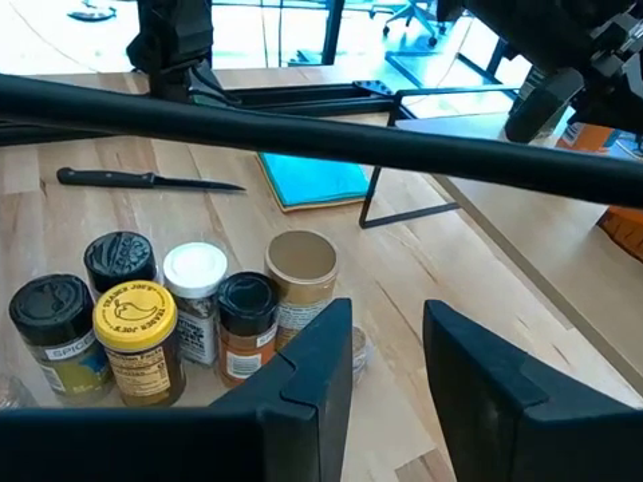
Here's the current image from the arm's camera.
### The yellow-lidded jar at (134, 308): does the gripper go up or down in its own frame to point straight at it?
down

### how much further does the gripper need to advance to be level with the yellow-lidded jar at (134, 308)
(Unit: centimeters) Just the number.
15

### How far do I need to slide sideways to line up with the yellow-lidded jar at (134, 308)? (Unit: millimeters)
149 to the left

